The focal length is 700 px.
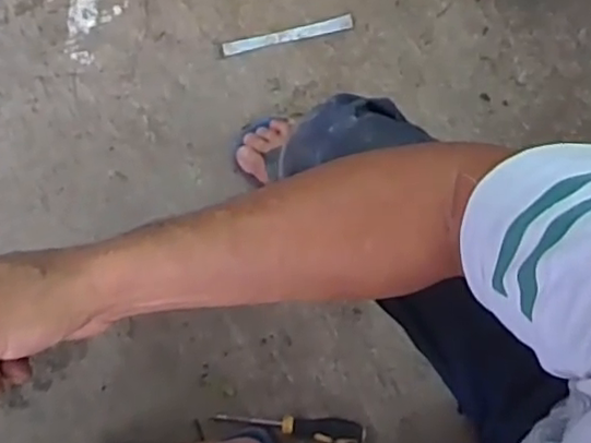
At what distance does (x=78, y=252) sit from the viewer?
0.404 meters

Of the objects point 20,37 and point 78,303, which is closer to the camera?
point 78,303

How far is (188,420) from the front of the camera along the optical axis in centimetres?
95.8

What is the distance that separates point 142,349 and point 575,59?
28.63 inches

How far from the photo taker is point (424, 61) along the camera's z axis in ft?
3.174

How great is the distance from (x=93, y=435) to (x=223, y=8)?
0.632 meters

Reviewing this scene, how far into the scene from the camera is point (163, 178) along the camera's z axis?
0.967 meters

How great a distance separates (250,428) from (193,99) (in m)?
0.462

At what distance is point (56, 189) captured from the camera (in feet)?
3.202

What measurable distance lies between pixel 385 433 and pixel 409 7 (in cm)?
59.6

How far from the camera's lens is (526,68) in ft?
3.185

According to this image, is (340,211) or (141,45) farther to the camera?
(141,45)

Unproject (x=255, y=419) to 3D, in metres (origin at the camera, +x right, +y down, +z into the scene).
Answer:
(-0.055, 0.272, 0.957)

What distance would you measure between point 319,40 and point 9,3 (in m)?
0.426

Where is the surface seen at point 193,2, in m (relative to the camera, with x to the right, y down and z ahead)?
(-0.139, -0.300, 0.964)

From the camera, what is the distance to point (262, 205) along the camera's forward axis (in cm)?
41.0

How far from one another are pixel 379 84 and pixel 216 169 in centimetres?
25.4

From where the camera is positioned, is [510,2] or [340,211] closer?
[340,211]

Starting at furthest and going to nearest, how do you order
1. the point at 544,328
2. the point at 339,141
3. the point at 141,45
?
1. the point at 141,45
2. the point at 339,141
3. the point at 544,328

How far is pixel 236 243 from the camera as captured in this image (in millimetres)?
407

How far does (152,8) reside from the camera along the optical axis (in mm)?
965

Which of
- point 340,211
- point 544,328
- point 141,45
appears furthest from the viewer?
point 141,45

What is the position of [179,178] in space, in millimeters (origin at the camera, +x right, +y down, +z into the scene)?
(-159, -59, 965)
